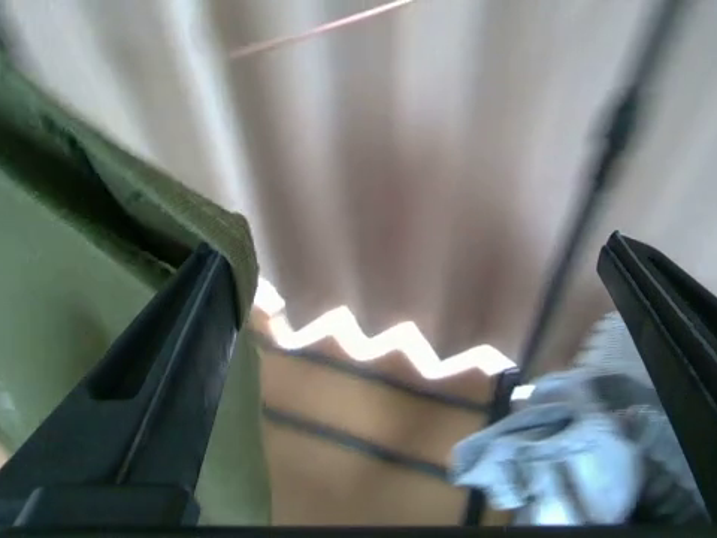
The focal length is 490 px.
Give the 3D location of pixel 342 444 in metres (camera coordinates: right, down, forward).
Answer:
(-0.030, 0.357, 0.985)

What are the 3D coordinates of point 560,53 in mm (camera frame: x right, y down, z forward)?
(233, -249, 536)

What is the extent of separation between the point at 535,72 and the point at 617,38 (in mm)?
93

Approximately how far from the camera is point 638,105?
1.816 ft

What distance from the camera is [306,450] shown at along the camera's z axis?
982 millimetres

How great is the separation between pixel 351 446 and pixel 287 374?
21.5 centimetres

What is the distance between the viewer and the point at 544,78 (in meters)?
0.56

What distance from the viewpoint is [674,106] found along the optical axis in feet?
1.79

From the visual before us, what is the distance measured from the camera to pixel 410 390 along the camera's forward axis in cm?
104.2

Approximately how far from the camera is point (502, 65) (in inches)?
22.65

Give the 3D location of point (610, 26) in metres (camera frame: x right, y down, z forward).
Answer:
(0.273, -0.263, 0.498)

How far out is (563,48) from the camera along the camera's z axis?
0.53 metres

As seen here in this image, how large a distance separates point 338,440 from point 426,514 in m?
0.22

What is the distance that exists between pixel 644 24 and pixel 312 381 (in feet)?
2.85

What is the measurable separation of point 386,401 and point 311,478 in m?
0.21

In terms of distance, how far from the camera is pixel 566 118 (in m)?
0.59

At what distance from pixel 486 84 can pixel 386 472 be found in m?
0.73

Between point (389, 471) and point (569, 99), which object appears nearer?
point (569, 99)

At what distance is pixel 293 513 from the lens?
3.011ft
